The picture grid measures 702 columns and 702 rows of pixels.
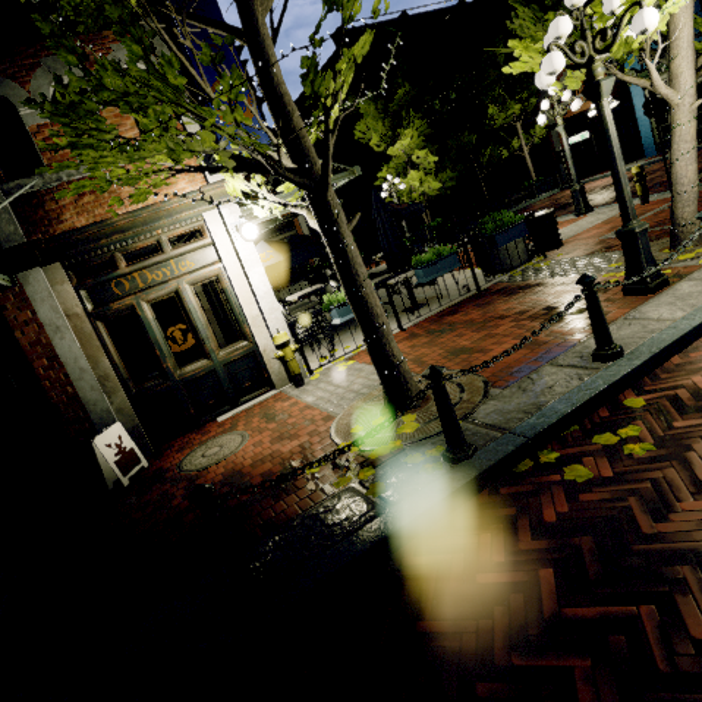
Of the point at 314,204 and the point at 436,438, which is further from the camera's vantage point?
the point at 314,204

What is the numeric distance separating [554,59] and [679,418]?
13.2 ft

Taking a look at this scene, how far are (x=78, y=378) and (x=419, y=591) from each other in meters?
5.70

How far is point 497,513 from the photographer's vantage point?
11.4ft

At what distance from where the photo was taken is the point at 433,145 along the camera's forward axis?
22.9 metres

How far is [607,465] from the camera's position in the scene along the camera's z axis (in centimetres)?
356

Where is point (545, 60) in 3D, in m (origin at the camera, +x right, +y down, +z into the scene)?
(2.15, -3.23, 5.33)

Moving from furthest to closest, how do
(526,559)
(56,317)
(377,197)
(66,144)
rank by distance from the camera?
(377,197)
(56,317)
(66,144)
(526,559)

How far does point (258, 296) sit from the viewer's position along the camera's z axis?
764 centimetres

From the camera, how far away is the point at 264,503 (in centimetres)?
449

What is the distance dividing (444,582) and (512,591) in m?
0.41

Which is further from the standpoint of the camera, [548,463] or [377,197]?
[377,197]

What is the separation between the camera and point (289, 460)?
5.22 m

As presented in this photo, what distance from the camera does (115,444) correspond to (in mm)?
6343

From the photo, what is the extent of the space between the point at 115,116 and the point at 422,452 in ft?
21.2

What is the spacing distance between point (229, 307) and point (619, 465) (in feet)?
19.9

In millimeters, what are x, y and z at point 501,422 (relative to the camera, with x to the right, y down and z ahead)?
(1351, 650, 4363)

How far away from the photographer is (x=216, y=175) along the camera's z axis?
23.6ft

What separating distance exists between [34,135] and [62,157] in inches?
16.7

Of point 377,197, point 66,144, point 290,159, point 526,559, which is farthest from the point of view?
point 377,197

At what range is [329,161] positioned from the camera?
164 inches

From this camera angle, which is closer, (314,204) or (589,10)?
(314,204)

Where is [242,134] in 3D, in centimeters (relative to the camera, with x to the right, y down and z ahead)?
(-91, -181, 383)
